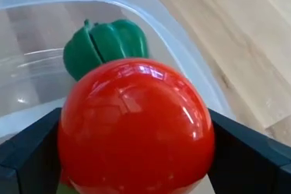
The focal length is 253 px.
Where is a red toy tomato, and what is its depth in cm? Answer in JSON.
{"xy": [134, 132], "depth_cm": 7.2}
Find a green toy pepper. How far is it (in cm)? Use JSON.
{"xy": [105, 45], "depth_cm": 11.8}
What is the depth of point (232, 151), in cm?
7.7
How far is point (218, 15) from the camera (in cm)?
21.2
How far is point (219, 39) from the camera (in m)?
0.20
